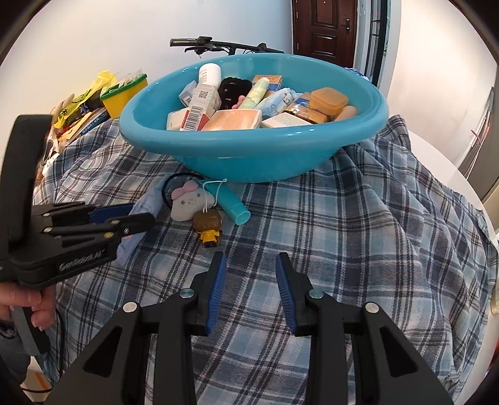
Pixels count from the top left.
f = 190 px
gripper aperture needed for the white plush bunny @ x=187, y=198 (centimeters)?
I'd put it at 3.8 cm.

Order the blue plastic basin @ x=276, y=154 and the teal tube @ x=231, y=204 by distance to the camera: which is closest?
The blue plastic basin is the nearer one.

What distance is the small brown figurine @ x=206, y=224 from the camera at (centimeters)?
It's 17.3 cm away.

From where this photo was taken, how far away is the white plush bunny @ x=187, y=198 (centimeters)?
It's about 18.1 cm away.

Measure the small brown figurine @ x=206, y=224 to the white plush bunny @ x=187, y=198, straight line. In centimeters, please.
I'd say 3.3 cm.

